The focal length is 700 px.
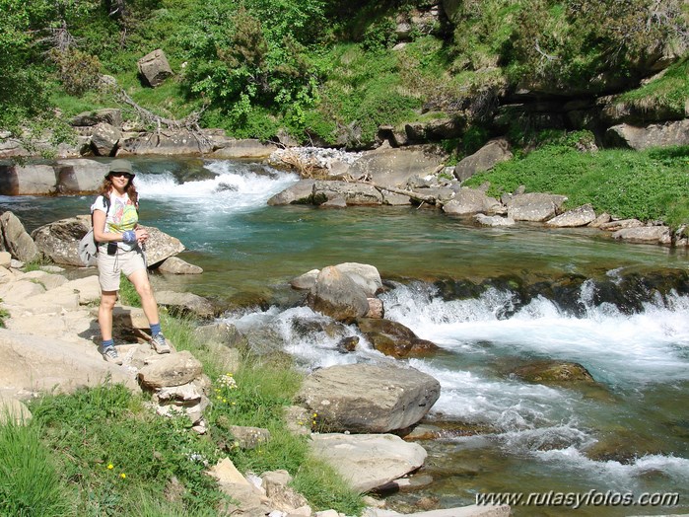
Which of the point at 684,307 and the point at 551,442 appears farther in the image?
the point at 684,307

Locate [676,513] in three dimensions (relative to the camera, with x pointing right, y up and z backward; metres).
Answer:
(2.99, -2.30, -6.28)

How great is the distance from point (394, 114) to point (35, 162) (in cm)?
1267

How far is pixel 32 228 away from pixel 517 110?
51.0 ft

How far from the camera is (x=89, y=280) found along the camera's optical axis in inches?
380

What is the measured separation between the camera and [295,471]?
5797 mm

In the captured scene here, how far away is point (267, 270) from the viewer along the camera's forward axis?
1330cm

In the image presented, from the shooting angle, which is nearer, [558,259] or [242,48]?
[558,259]

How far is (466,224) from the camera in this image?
18.7 m

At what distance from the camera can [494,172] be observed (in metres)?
21.8

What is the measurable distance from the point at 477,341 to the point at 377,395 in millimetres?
4015

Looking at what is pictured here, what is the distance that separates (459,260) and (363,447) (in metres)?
8.01

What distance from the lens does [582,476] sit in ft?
22.9

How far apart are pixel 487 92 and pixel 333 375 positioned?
17864mm

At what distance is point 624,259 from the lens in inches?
577

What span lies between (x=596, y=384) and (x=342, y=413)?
401 cm

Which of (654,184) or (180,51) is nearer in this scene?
(654,184)

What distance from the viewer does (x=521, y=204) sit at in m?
19.7

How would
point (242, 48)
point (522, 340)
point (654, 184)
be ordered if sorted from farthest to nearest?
point (242, 48)
point (654, 184)
point (522, 340)

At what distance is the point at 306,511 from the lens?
199 inches

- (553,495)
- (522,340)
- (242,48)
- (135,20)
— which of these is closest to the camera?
(553,495)

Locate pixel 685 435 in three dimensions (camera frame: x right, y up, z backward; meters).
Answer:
(3.90, -2.02, -7.98)

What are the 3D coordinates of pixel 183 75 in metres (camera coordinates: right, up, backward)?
(-7.35, 8.36, -31.87)
